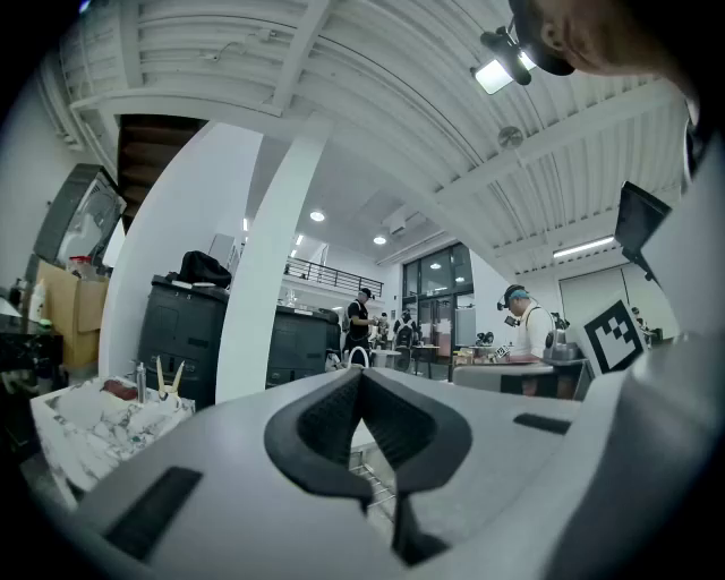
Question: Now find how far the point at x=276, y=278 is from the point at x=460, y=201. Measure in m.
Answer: 2.29 m

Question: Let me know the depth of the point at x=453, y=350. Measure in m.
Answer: 5.01 m

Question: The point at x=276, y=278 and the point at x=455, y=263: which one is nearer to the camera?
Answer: the point at x=276, y=278

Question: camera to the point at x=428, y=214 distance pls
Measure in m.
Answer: 1.92 m

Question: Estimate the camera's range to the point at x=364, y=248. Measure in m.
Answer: 6.48 m

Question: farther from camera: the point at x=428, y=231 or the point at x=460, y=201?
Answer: the point at x=428, y=231

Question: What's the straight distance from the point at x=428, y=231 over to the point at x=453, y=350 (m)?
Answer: 4.16 m

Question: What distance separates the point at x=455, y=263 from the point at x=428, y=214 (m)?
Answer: 4.67 m

